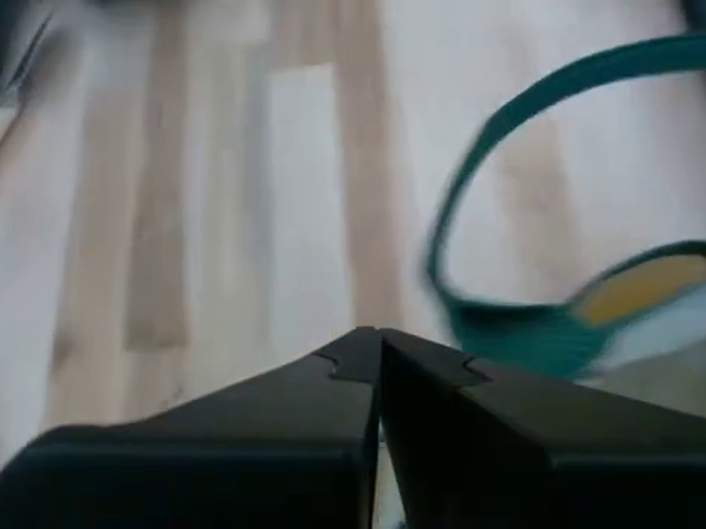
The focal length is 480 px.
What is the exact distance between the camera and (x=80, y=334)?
269 mm

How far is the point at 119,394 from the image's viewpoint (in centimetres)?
25.6

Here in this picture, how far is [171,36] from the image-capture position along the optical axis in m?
0.338

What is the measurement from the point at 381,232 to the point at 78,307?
0.603 feet

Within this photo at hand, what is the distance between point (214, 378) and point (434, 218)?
6.02 inches

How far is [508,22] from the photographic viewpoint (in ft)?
1.058

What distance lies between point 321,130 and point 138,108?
129mm

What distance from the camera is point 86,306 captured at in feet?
0.899

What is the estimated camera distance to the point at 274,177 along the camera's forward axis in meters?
0.295

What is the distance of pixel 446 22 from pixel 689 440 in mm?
335

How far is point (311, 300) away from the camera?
267 mm

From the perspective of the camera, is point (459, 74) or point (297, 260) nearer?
point (297, 260)

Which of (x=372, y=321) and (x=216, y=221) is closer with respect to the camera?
(x=372, y=321)

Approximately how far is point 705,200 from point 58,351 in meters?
0.375

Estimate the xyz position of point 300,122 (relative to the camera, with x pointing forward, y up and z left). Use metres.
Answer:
(0.307, 0.091, 0.034)

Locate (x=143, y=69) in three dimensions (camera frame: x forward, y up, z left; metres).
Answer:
(0.330, 0.138, 0.148)

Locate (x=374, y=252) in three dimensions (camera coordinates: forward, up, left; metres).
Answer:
(0.274, 0.007, -0.012)

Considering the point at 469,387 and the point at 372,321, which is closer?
the point at 469,387

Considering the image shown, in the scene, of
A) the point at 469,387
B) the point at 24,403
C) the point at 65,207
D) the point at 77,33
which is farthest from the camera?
the point at 77,33

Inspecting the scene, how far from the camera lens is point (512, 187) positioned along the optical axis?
0.927 ft

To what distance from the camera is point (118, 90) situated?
0.326m

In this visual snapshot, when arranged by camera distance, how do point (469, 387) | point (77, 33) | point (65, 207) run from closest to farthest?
point (469, 387)
point (65, 207)
point (77, 33)

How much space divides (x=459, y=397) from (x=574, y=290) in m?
0.222
